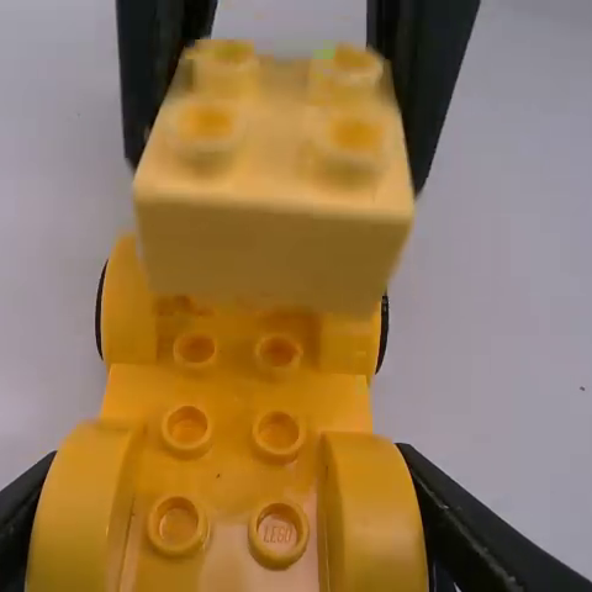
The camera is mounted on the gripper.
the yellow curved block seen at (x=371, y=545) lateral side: right
